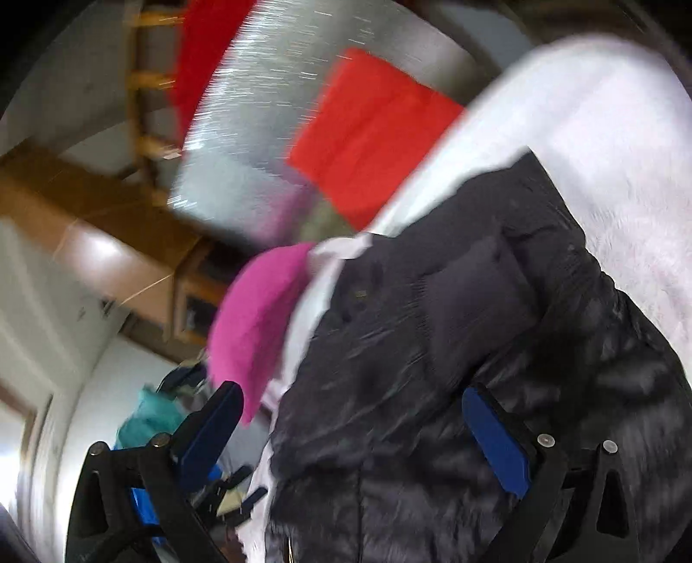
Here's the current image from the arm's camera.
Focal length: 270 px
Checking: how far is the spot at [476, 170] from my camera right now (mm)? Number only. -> 273
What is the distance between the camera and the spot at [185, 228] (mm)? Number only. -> 879
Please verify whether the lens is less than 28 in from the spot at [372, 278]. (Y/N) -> Y
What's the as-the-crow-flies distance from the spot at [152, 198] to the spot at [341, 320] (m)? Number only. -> 0.998
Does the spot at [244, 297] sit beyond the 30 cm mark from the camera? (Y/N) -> Y
